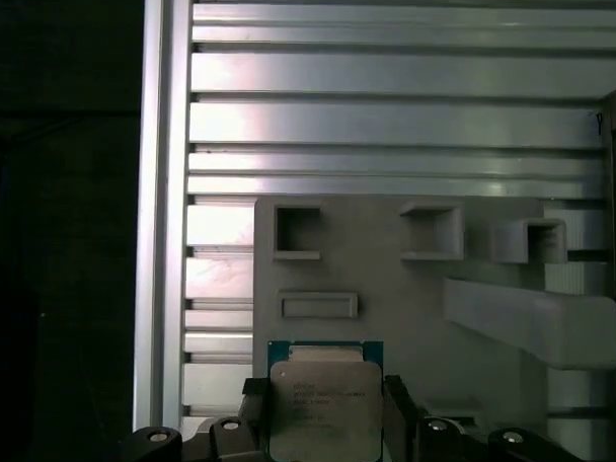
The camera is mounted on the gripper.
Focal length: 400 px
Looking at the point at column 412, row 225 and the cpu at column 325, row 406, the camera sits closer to the cpu at column 325, row 406.
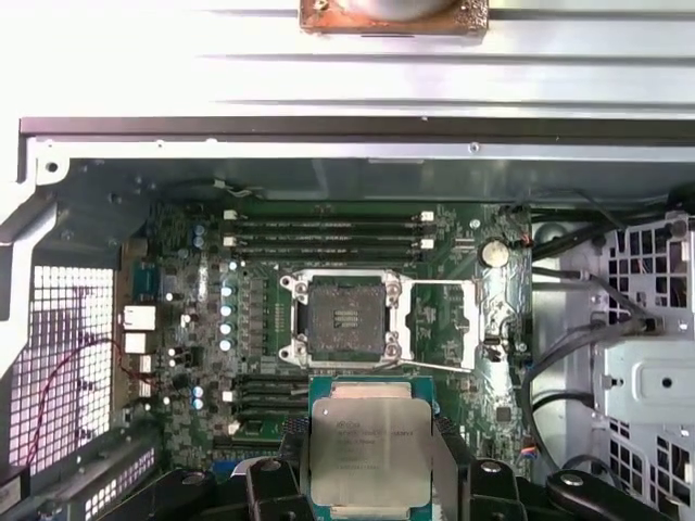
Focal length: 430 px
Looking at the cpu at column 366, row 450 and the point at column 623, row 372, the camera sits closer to the cpu at column 366, row 450.
